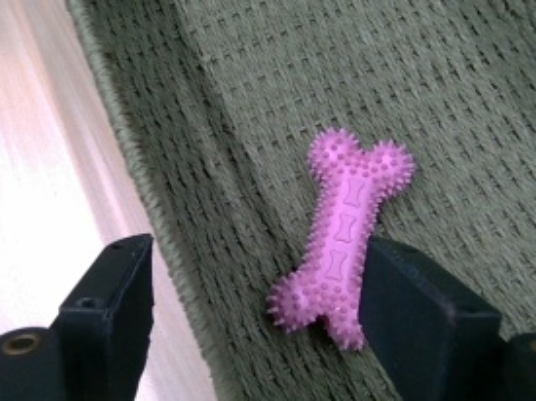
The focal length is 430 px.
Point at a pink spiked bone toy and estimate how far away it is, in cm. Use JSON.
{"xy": [361, 178], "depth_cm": 22.8}
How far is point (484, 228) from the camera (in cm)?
24.4
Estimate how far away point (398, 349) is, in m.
0.08
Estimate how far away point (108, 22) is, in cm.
30.0
